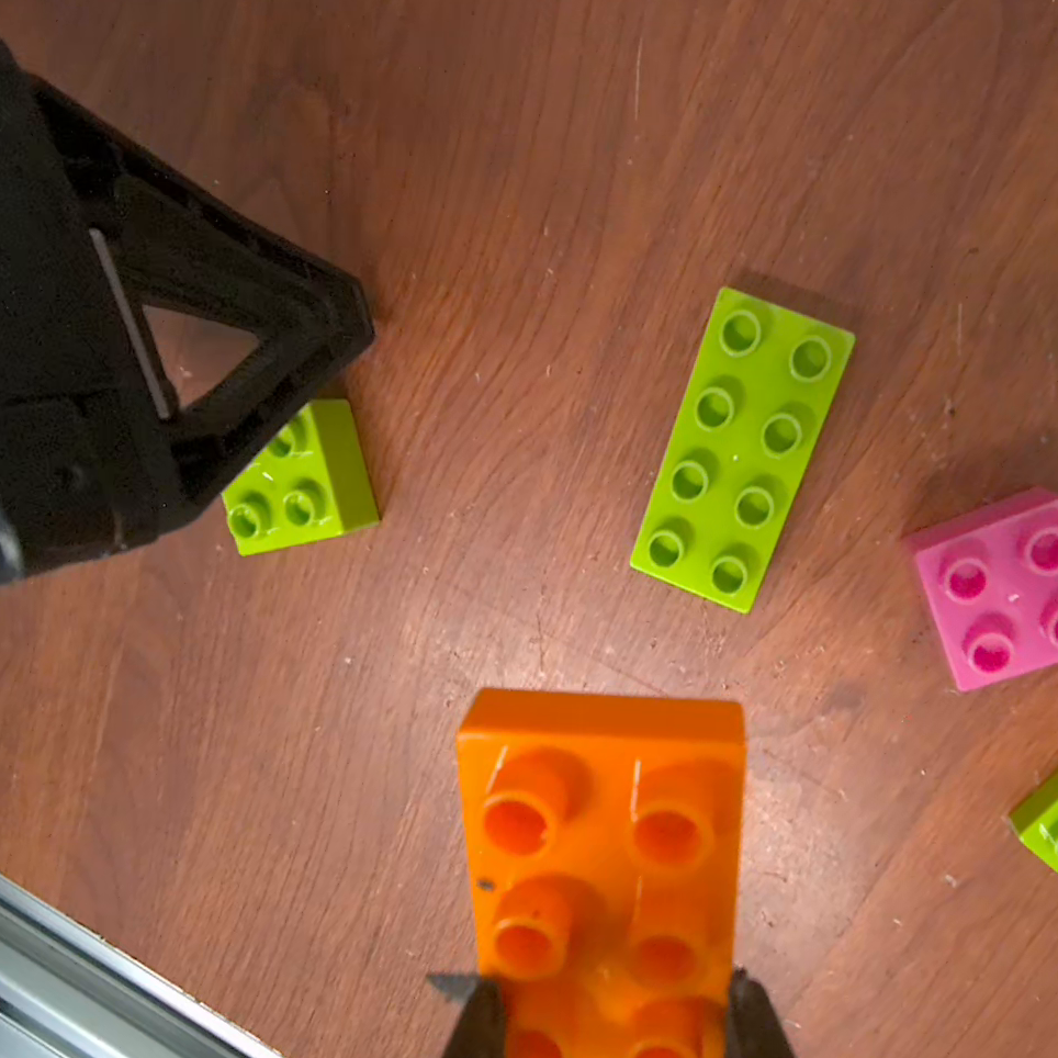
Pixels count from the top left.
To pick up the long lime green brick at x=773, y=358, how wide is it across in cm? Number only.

3.1

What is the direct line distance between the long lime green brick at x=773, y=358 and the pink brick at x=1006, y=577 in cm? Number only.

6.6

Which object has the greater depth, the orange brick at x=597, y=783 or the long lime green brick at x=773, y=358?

long lime green brick

